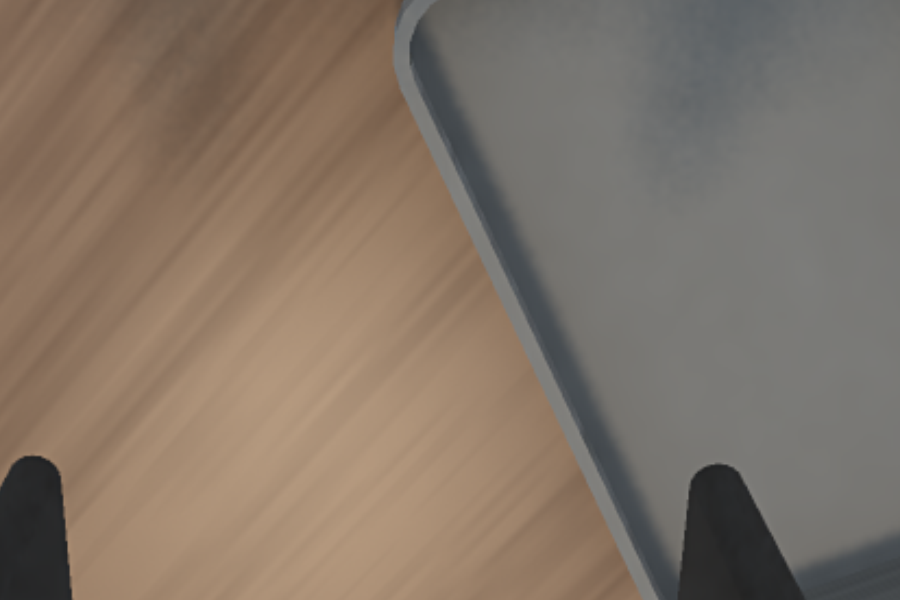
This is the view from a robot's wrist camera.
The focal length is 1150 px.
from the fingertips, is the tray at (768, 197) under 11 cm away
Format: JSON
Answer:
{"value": true}
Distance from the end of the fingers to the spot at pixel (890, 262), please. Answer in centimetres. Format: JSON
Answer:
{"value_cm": 10.1}
